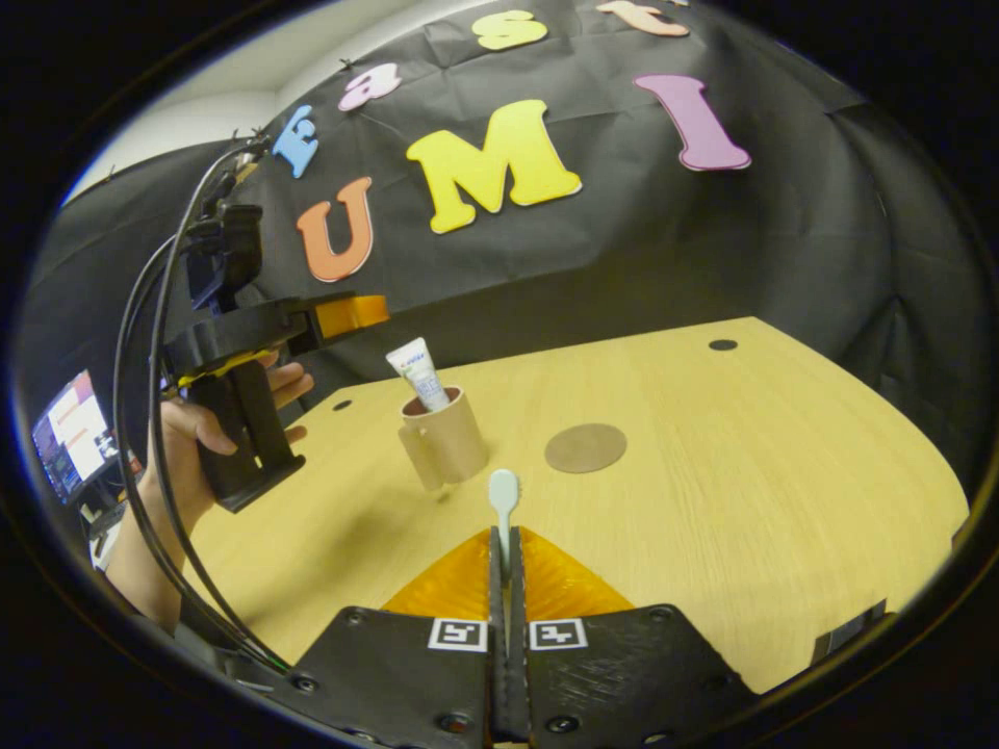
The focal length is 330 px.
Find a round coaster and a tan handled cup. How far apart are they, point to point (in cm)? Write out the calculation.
Round coaster: at (588, 445), depth ≈ 37.2 cm
Tan handled cup: at (440, 435), depth ≈ 34.4 cm
Gap in the image plane ≈ 16.5 cm
Depth gap = 37.2 - 34.4 = 2.8 cm
Straight-line distance = √(gap in the image plane² + depth gap²) = √(16.5² + 2.8²) = 16.7 cm
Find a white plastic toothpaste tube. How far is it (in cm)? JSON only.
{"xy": [417, 376], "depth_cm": 34.6}
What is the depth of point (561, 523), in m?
0.270
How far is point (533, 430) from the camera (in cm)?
44.4
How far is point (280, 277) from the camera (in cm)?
89.9
